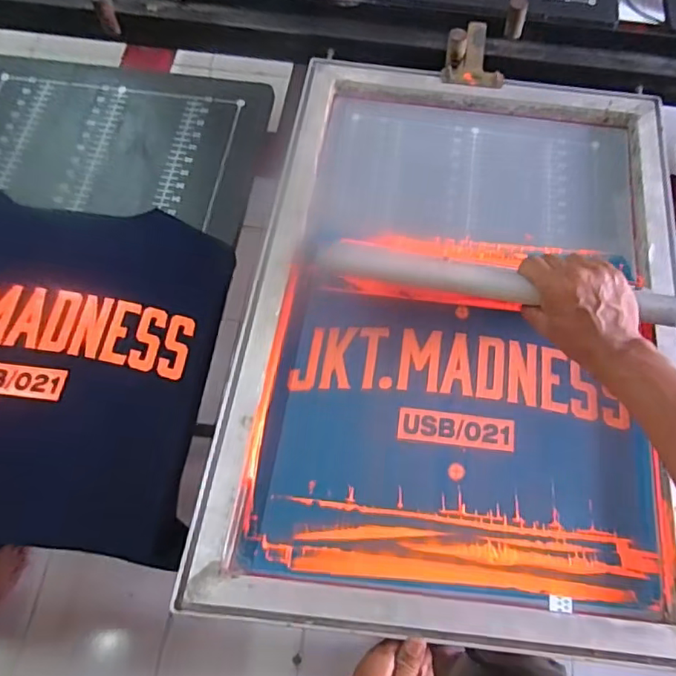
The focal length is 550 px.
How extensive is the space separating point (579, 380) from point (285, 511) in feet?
1.073

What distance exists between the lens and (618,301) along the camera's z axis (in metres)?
0.463

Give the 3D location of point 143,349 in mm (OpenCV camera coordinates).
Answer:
(-206, 12, 627)

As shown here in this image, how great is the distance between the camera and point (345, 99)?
0.718 meters

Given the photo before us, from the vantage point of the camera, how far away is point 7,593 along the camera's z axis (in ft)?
4.194

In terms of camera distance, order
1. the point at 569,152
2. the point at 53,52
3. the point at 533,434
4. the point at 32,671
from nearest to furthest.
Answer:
1. the point at 533,434
2. the point at 569,152
3. the point at 32,671
4. the point at 53,52

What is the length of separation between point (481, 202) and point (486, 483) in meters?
0.344

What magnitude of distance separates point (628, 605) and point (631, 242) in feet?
1.293

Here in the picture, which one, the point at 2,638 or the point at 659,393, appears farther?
the point at 2,638

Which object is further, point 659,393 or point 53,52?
point 53,52

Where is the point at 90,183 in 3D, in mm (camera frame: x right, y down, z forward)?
(-296, -189, 713)

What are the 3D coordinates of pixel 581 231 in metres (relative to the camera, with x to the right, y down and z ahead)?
(0.299, -0.131, 0.641)

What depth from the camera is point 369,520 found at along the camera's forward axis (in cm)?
52.3

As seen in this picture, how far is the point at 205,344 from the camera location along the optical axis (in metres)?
0.632

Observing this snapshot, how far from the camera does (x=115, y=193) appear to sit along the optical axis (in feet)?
2.311

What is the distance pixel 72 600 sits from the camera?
1.293 metres

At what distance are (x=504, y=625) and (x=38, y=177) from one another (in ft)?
2.372

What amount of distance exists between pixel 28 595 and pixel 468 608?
3.840 ft

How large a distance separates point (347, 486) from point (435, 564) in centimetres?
10.9

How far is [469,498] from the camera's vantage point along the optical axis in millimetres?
520

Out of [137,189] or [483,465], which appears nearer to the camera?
[483,465]

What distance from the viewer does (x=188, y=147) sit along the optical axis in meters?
0.726

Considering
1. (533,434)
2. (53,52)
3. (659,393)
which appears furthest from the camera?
(53,52)
